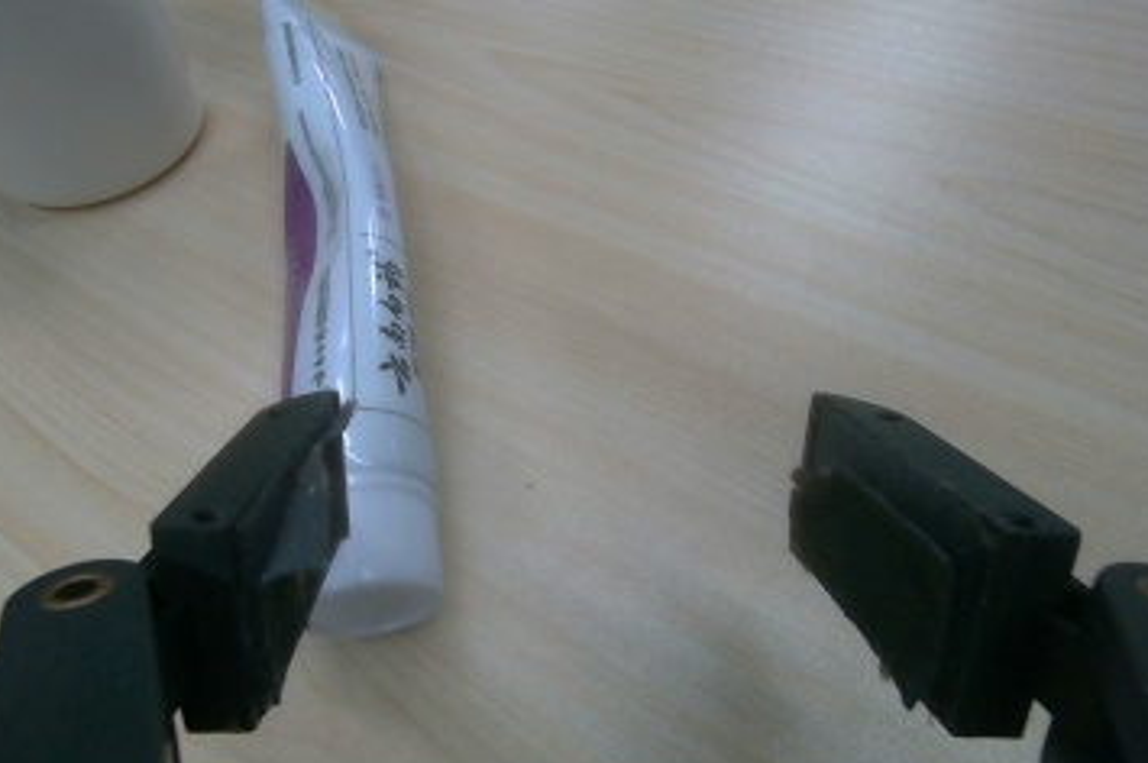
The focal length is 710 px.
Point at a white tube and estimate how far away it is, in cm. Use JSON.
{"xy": [354, 341], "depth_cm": 13.2}
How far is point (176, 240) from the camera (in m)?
0.201
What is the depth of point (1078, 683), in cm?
6.1
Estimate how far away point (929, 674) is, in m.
0.070
